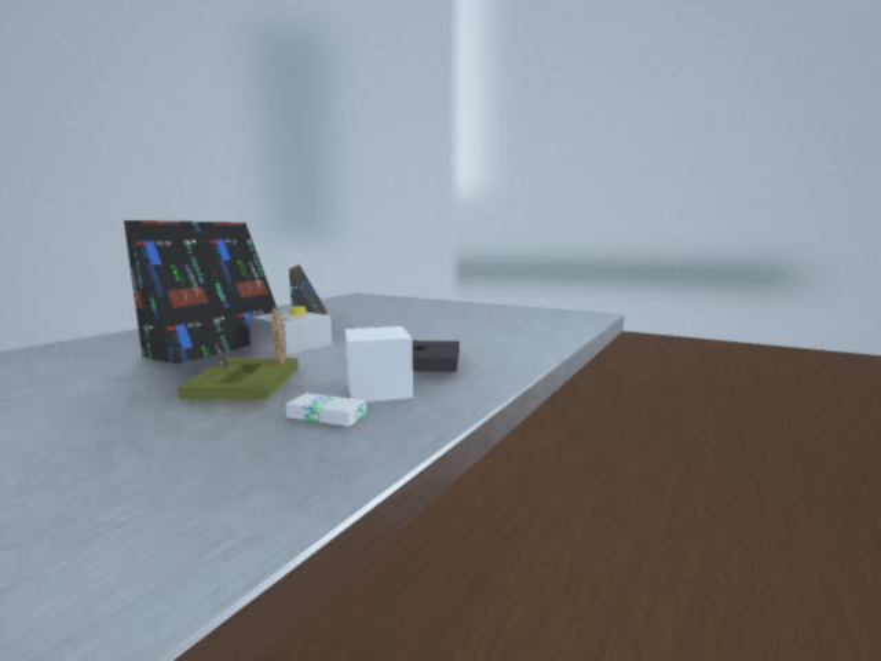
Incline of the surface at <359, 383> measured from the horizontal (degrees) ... 90 deg
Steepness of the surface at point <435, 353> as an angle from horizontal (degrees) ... 2 deg
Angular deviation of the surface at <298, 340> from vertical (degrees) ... 0 deg
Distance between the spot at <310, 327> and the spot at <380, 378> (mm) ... 203 mm
